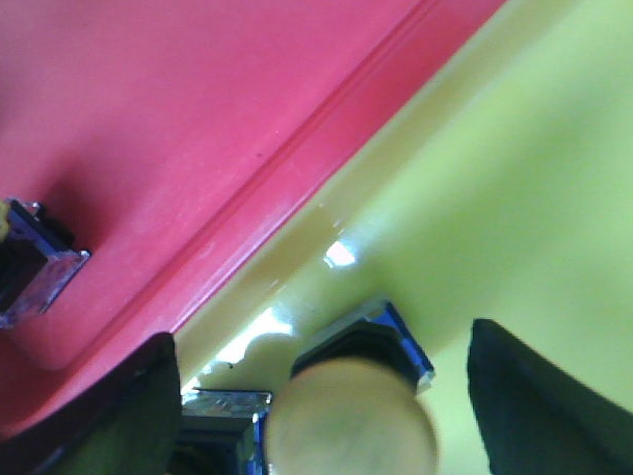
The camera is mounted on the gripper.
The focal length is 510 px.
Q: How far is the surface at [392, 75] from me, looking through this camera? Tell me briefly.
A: The z-distance from the camera to the surface at [392, 75] is 14.7cm.
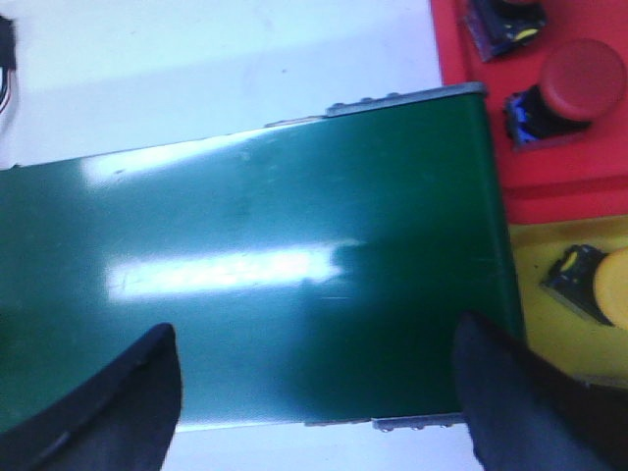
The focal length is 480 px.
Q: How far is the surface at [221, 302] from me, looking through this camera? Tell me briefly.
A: The z-distance from the camera to the surface at [221, 302] is 24.2cm.
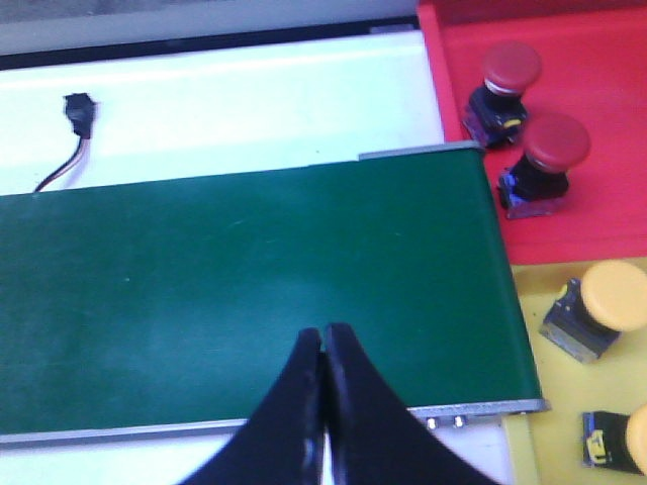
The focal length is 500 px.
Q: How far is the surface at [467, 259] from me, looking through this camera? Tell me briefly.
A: The z-distance from the camera to the surface at [467, 259] is 28.1cm.
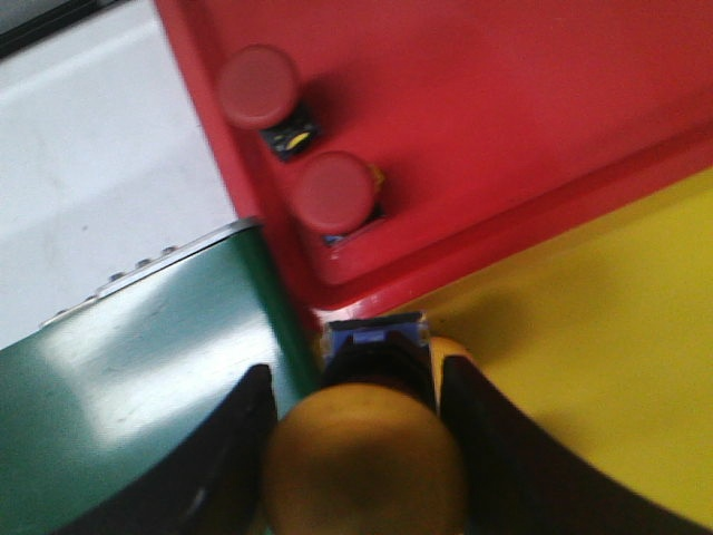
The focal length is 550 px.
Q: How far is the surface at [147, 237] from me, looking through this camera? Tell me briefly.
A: The z-distance from the camera to the surface at [147, 237] is 33.3cm.
